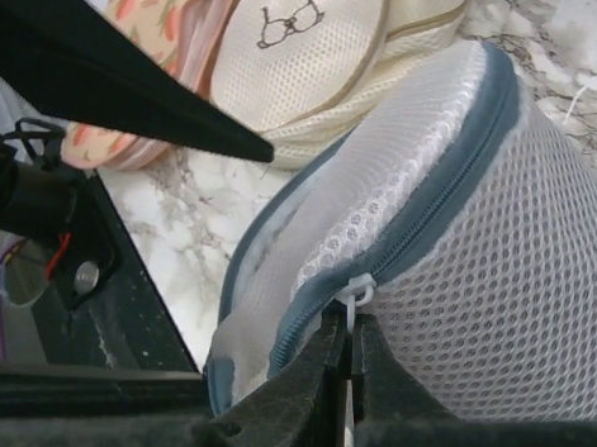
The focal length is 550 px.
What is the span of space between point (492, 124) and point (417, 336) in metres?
0.061

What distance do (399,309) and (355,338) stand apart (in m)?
0.022

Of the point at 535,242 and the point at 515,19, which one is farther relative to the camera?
the point at 515,19

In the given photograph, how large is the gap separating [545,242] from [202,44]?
0.366 m

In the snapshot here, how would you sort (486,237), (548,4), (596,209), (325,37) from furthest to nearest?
(325,37), (548,4), (596,209), (486,237)

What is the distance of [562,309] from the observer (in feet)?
0.491

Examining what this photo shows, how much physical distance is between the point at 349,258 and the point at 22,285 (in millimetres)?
502

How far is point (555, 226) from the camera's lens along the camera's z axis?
15.1 cm

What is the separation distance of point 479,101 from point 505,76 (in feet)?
0.042

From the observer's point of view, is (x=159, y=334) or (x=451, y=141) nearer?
(x=451, y=141)

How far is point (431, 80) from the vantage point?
176 mm

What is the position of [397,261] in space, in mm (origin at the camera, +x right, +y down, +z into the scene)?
(25, 10, 137)

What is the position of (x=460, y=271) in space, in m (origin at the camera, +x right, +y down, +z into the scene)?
(0.043, 0.013, 0.140)

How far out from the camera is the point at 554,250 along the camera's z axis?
14.9 centimetres

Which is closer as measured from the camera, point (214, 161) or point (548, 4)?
point (548, 4)

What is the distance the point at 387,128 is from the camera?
0.582ft

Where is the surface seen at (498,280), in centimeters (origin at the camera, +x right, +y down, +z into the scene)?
(5.4, 1.5, 14.3)

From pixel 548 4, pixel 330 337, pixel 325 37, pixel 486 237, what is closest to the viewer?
pixel 330 337

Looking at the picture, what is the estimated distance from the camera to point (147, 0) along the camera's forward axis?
521 mm

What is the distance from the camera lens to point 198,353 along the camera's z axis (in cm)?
40.7

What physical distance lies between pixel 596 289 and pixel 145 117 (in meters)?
0.143

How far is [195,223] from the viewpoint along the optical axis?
44.8 centimetres

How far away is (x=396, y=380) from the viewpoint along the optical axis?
0.303ft
